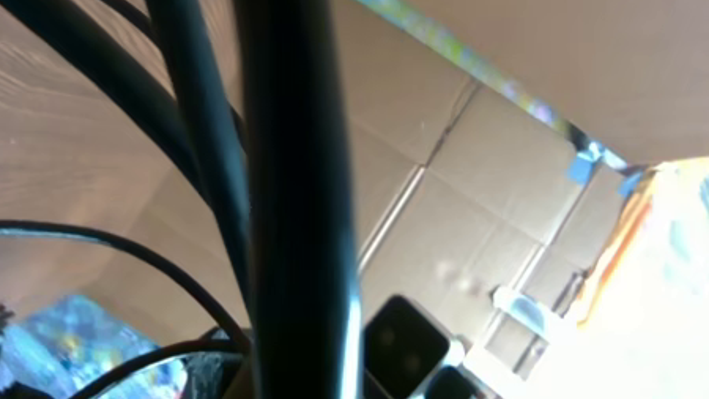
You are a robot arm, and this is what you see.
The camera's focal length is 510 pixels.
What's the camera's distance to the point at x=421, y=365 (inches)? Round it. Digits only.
11
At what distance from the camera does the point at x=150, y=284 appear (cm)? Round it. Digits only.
101
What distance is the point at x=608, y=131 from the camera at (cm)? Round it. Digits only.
104
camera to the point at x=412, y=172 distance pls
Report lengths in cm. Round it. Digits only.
108
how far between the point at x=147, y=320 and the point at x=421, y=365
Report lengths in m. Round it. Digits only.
0.88
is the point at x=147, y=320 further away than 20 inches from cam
Yes
